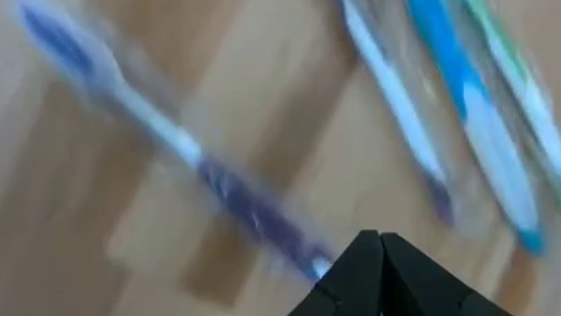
Let me know the depth of the purple toothbrush at (168, 134). Answer in cm.
Approximately 14.7 centimeters.
I want to know how far point (182, 132) is from the camera. Answer in cm.
Approximately 14.8 centimeters.
From where this photo was taken, how far away is point (281, 257), in cm?
Approximately 14.9 centimeters.
Give me the range from the camera to point (147, 96). Answer in cm.
Approximately 14.7 centimeters.
